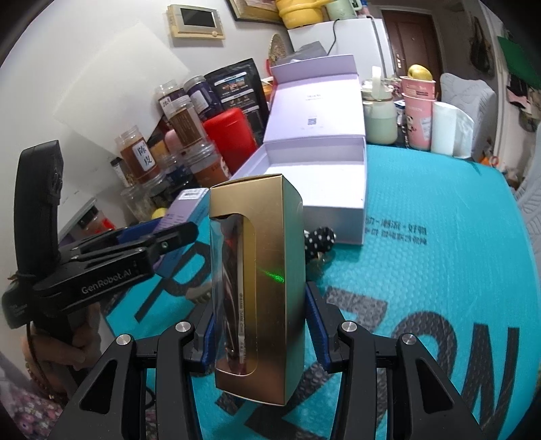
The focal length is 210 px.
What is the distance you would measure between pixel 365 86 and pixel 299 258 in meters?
0.48

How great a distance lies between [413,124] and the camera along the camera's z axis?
344mm

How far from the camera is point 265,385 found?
77 mm

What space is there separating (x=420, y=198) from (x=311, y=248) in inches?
8.93

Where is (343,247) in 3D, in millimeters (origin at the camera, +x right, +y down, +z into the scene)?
(98, 21, 252)

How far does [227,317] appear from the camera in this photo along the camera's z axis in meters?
0.09

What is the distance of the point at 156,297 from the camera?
27.7 centimetres

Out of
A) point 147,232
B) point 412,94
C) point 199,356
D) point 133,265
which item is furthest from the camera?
point 412,94

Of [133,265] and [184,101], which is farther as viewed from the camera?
[184,101]

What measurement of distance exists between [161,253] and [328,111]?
42.5cm

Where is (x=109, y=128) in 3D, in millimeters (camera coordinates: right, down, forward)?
(-331, -216, 306)

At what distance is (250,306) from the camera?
0.280ft

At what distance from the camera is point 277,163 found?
46.2 cm

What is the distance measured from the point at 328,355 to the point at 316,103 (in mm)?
486

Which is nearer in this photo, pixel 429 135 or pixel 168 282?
pixel 168 282

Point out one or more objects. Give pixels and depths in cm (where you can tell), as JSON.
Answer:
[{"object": "wooden door", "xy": [409, 37]}, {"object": "white fridge", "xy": [351, 37]}, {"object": "gold windowed carton", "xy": [266, 288], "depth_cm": 8.5}, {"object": "wall intercom panel", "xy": [196, 20]}]

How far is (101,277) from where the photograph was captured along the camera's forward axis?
0.276ft

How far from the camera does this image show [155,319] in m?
0.25
